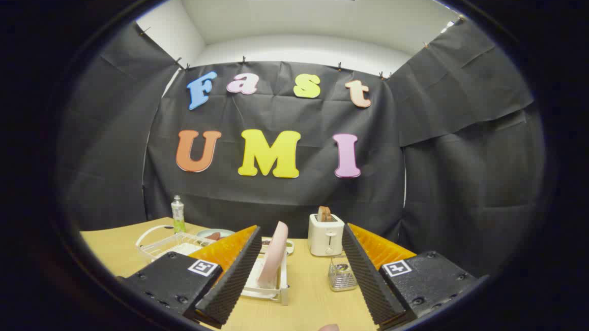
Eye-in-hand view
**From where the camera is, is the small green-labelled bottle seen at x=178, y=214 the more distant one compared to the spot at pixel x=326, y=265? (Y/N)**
Y

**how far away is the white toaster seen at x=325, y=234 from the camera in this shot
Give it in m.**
roughly 0.517 meters

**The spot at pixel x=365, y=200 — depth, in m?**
roughly 0.896 meters

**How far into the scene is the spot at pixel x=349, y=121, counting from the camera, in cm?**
roughly 101.3 centimeters

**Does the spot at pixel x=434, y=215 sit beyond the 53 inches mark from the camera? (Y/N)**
N

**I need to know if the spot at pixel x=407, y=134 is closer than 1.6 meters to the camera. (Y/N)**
Y

